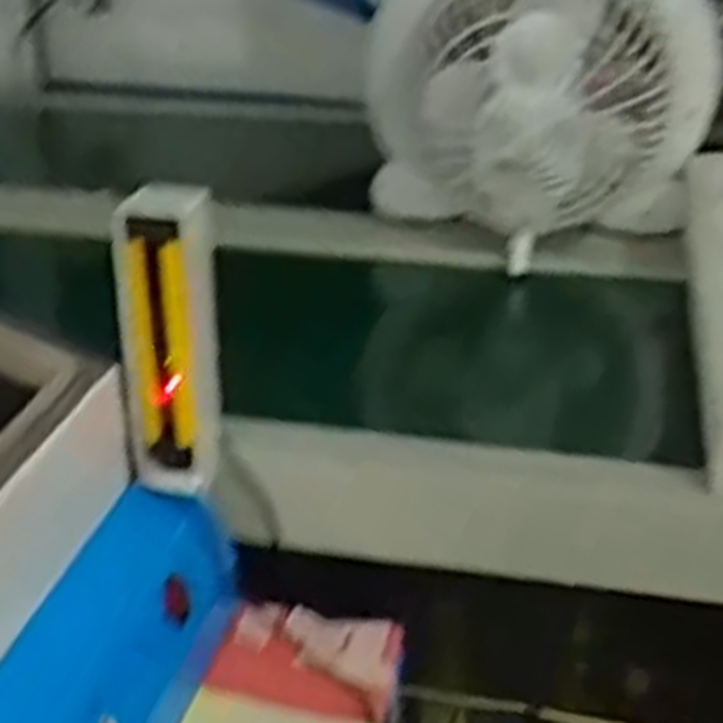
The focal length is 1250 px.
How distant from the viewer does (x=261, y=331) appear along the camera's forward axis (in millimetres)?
1073

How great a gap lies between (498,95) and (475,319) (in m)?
0.204

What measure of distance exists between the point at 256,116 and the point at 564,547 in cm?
76.6

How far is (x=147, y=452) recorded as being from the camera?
67.9 cm

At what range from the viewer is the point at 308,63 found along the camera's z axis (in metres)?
1.512

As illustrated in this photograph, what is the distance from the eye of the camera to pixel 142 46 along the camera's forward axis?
156.2 cm

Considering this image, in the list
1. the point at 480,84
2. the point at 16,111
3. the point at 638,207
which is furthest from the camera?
the point at 16,111

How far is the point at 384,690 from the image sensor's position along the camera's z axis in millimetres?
646

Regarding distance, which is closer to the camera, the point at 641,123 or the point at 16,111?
the point at 641,123

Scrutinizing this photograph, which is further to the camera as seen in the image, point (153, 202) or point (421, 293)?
point (421, 293)

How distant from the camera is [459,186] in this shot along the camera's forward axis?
96.0 cm

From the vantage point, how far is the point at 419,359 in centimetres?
105.4

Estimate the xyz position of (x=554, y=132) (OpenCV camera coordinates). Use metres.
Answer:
(0.133, -0.159, 0.887)

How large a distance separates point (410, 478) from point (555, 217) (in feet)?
1.069

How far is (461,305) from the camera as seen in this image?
3.287 feet

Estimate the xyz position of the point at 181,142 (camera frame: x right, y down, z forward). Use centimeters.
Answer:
(-19.9, -24.1, 138.5)

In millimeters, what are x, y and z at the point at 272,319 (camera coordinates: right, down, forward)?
(-76, -36, 1064)

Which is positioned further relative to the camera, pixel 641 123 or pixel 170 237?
pixel 641 123

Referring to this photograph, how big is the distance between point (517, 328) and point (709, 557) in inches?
14.23

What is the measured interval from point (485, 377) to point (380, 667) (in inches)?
16.80

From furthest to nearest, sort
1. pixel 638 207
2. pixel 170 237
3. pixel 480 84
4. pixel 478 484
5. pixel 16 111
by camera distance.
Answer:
1. pixel 16 111
2. pixel 638 207
3. pixel 480 84
4. pixel 478 484
5. pixel 170 237

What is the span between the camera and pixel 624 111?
0.894 metres

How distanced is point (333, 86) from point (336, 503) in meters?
0.947
